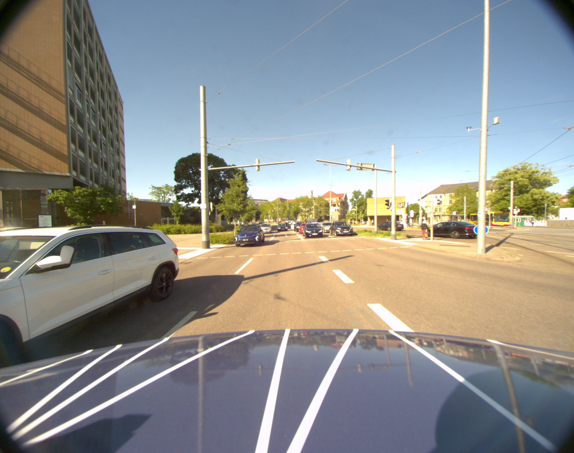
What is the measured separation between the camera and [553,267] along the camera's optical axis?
6.56 m

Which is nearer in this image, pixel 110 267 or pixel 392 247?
pixel 110 267

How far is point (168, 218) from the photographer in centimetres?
3493

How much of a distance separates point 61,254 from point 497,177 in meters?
108

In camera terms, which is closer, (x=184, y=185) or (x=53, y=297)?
(x=53, y=297)

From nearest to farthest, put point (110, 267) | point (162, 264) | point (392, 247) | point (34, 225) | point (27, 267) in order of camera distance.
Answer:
point (27, 267) → point (110, 267) → point (162, 264) → point (392, 247) → point (34, 225)

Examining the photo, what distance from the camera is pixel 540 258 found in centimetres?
823

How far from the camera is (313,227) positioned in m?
23.1

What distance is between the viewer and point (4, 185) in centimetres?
2242

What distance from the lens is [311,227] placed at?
23108 mm

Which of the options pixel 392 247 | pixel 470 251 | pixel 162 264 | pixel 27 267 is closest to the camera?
pixel 27 267

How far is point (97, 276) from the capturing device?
301cm

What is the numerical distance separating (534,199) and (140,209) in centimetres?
10885

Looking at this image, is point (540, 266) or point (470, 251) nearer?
point (540, 266)

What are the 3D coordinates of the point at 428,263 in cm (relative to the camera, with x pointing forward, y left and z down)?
(781, -546, 134)

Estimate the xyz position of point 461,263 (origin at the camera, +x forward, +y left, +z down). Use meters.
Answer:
(7.60, -6.53, 1.31)

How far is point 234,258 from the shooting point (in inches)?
413

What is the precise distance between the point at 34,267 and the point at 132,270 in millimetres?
1303

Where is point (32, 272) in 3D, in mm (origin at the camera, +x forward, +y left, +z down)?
(2358, 2985, 507)

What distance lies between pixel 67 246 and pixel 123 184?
69.8 meters

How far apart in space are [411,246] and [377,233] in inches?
390

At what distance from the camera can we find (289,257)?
10.3 metres

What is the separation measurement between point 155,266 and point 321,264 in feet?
19.1
